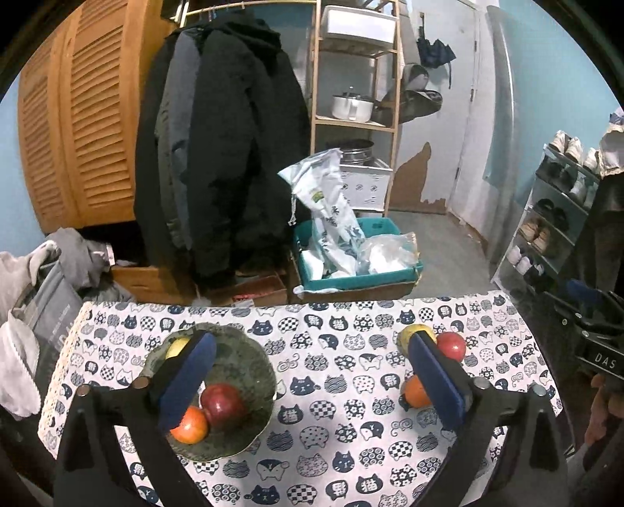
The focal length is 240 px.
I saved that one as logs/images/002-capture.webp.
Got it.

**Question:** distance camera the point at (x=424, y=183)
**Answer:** 65.0 in

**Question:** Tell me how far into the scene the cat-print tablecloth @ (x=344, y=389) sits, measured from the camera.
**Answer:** 13.7 in

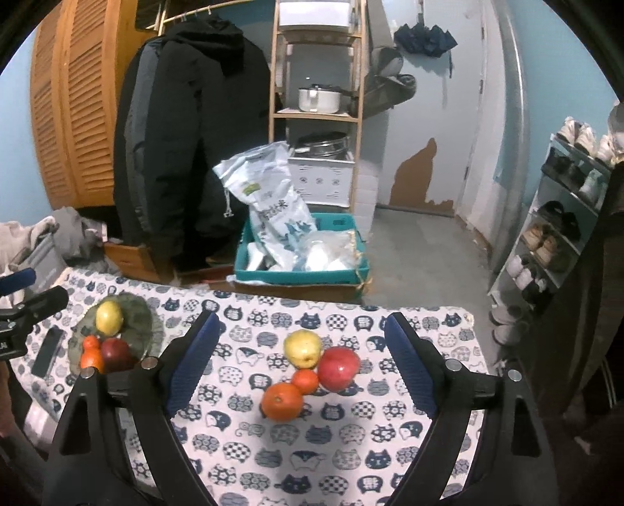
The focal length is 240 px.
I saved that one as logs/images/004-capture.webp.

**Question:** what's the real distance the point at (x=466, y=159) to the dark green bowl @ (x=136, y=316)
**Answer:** 79.3 in

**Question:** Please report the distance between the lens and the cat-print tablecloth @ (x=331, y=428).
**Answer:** 11.7 in

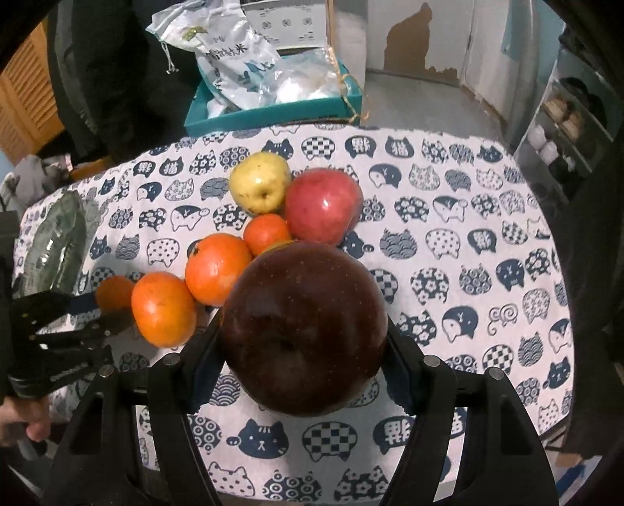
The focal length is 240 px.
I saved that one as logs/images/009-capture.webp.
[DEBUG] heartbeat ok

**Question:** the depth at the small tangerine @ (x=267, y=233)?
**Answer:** 8.0 in

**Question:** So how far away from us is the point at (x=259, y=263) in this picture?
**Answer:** 3.6 in

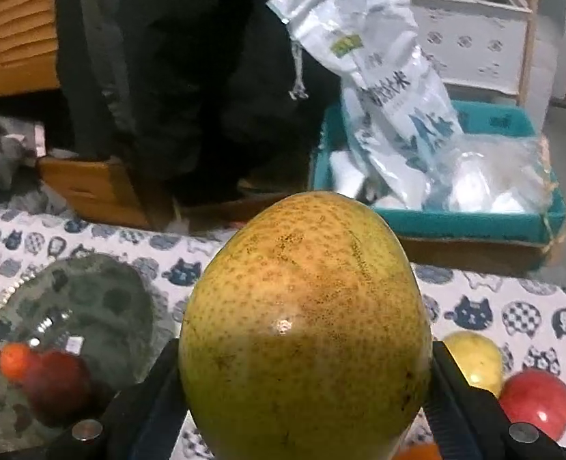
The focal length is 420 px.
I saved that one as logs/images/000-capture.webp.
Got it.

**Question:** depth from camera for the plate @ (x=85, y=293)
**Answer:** 18.2 in

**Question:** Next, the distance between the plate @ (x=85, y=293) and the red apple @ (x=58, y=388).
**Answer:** 6.4 in

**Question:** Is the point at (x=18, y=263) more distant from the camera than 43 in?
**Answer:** no

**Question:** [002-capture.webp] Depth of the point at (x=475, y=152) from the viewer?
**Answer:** 54.0 in

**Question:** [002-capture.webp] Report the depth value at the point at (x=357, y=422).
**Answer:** 12.1 in

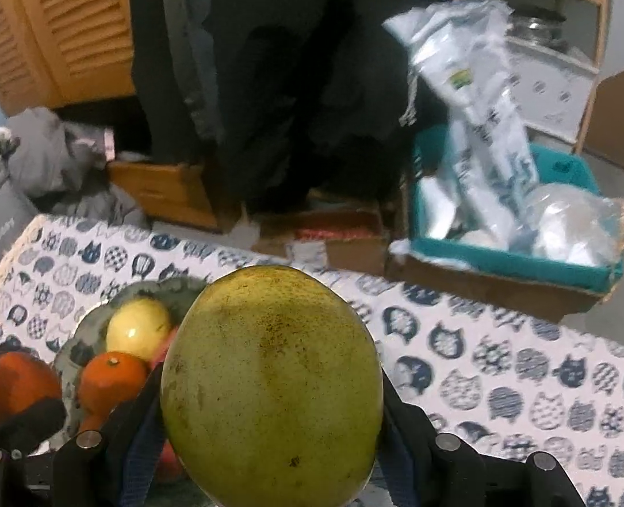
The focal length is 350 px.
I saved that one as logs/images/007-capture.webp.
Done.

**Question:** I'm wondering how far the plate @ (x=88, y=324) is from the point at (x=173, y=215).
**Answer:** 24.7 in

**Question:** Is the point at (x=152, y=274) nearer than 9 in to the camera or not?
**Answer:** no

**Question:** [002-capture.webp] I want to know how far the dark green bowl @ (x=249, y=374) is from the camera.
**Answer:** 14.7 in

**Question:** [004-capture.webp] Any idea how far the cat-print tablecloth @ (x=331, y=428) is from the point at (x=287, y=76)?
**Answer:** 45.6 in

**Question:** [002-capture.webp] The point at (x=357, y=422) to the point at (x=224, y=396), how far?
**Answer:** 8.1 in

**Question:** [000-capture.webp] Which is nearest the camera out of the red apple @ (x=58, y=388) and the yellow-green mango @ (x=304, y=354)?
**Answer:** the yellow-green mango

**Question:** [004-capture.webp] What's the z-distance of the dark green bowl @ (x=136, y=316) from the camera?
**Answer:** 17.4 in

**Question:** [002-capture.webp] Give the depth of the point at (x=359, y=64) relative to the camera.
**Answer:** 29.9 in

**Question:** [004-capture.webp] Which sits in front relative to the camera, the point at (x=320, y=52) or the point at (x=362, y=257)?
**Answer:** the point at (x=362, y=257)

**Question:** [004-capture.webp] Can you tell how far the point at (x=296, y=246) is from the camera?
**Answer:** 25.8 in

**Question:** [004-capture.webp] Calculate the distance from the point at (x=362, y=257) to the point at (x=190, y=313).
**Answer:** 17.6 in

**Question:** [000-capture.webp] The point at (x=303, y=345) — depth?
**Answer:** 3.1 in

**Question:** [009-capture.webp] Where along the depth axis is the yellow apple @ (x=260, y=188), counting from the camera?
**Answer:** 8.0 in

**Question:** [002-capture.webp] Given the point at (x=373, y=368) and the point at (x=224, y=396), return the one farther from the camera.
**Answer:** the point at (x=373, y=368)

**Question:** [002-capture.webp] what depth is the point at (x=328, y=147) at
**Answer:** 34.3 in

